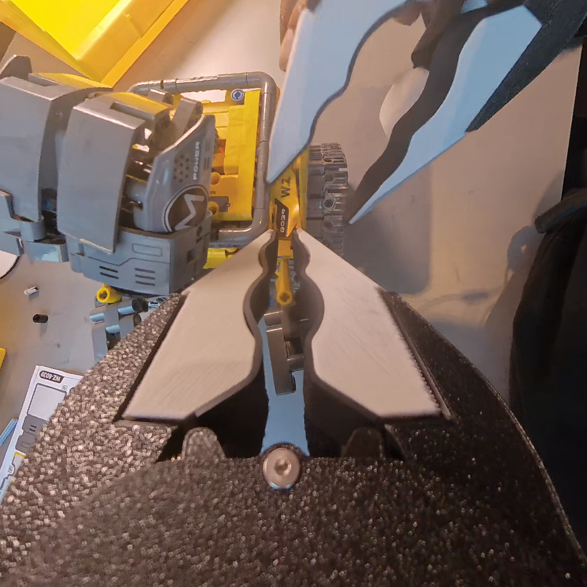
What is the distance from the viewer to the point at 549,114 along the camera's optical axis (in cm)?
24.5

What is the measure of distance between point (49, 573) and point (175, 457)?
0.021m

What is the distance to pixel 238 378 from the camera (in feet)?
0.239

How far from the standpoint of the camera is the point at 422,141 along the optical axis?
0.130m

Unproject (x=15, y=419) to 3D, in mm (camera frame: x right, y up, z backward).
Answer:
(-229, -101, -269)

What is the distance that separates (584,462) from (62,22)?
0.586 m

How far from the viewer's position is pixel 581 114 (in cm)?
30.2

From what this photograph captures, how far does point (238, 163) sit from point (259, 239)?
5.3 cm

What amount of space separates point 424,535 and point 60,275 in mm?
335

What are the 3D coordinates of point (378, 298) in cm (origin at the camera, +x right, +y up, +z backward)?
(2.5, -0.1, -9.6)

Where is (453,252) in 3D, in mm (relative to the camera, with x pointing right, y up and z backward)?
(122, 33, -242)

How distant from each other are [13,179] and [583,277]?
27.2 centimetres

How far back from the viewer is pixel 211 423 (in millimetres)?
67

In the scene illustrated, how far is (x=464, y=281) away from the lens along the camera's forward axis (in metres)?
0.238

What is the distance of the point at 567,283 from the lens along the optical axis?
0.191 meters

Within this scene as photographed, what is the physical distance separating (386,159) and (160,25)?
32.6 centimetres

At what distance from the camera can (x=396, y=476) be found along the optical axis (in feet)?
0.177

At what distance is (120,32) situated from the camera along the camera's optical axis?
0.877 ft
